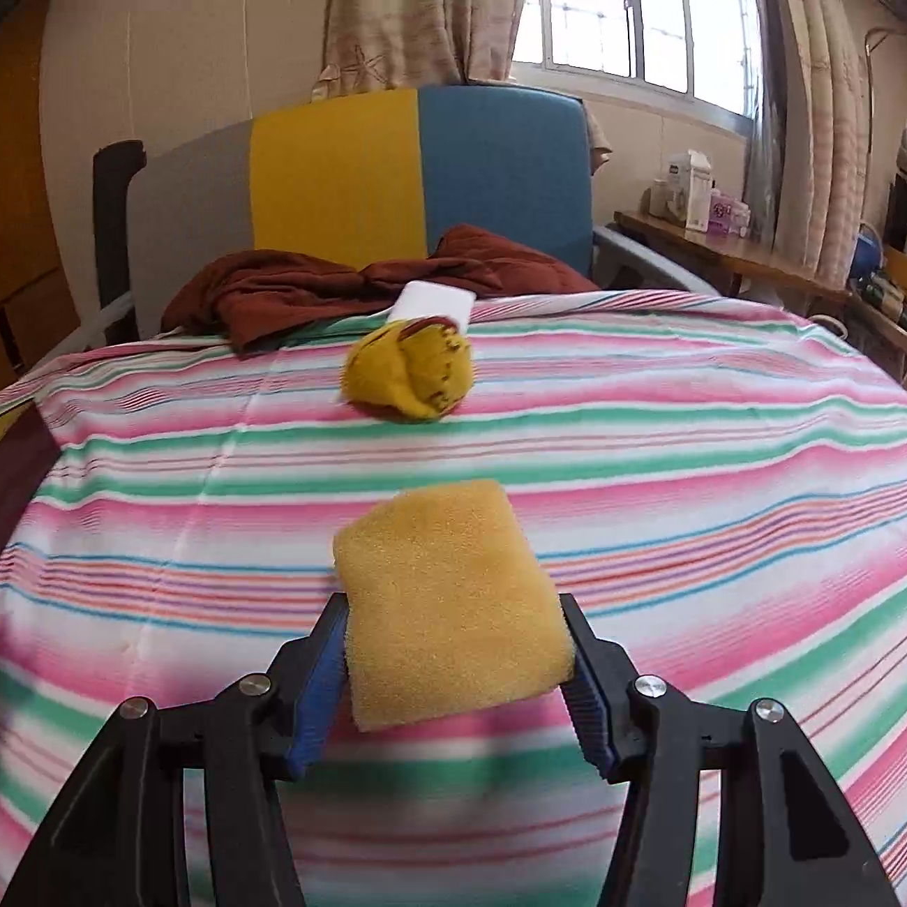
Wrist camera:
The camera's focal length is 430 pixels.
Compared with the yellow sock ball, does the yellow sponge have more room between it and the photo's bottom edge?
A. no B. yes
A
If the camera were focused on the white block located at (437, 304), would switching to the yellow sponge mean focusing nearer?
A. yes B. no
A
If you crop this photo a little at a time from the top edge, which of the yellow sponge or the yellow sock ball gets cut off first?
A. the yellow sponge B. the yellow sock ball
B
